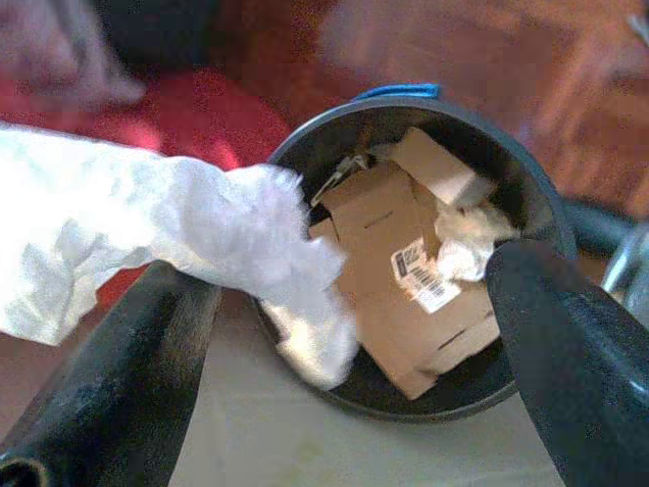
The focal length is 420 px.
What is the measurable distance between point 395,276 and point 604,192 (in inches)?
12.34

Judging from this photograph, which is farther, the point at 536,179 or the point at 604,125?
the point at 604,125

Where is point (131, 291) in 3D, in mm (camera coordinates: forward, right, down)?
(73, -34, 8)

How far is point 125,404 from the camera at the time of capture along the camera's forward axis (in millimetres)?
58

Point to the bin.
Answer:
(512, 182)

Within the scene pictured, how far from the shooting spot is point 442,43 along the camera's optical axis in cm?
60.5

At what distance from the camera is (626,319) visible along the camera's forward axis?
65 mm

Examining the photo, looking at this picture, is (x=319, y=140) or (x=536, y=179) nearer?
(x=536, y=179)

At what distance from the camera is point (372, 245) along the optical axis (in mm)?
501

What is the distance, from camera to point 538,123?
0.572 metres

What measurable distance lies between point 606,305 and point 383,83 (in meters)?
0.644

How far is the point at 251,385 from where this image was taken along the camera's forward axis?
1.550 feet

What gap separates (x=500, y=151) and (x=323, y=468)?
0.353 metres

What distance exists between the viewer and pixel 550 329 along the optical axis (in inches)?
2.88

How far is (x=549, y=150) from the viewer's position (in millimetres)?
571

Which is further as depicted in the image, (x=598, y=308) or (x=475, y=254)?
(x=475, y=254)

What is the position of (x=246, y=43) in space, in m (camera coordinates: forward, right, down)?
(0.801, -0.151, -0.387)

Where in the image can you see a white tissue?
(151, 238)

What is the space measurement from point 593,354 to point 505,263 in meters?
0.034
